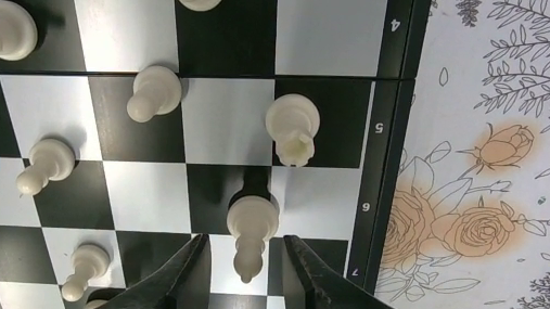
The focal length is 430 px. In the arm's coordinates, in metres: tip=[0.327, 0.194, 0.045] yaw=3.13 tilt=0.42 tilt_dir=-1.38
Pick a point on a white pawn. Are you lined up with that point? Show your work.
White pawn: pixel (252, 215)
Spot straight below the gripper: (243, 248)
Offset right in the image ≈ 0.002 m
Offset up in the image ≈ 0.007 m
Image right, in the arm's axes = (cos(yaw), sin(yaw)) = (cos(3.13), sin(3.13)) = (-1.000, 0.012)
Image up, in the arm's axes = (-sin(yaw), cos(yaw)) = (-0.012, -1.000)
Move = offset right * image right + offset up * image up = 0.002 * (-1.000, 0.012) + 0.007 * (-0.012, -1.000) = (-0.002, -0.007) m
Goal = tip + move = (0.327, 0.194) + (-0.002, -0.007) = (0.325, 0.187) m
Distance to move = sqrt((-0.002)^2 + (-0.007)^2) = 0.007 m
Lined up (within 0.02 m)? 0.007 < 0.02, so yes
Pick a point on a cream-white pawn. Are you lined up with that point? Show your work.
Cream-white pawn: pixel (52, 158)
Spot straight below the gripper: (243, 248)
Offset right in the image ≈ -0.068 m
Offset up in the image ≈ 0.028 m
Image right, in the arm's axes = (cos(yaw), sin(yaw)) = (cos(3.13), sin(3.13)) = (-1.000, 0.012)
Image up, in the arm's axes = (-sin(yaw), cos(yaw)) = (-0.012, -1.000)
Move = offset right * image right + offset up * image up = -0.068 * (-1.000, 0.012) + 0.028 * (-0.012, -1.000) = (0.068, -0.029) m
Goal = tip + move = (0.327, 0.194) + (0.068, -0.029) = (0.395, 0.165) m
Distance to move = sqrt(0.068^2 + (-0.029)^2) = 0.074 m
Lined up (within 0.02 m)? 0.074 >= 0.02, so no
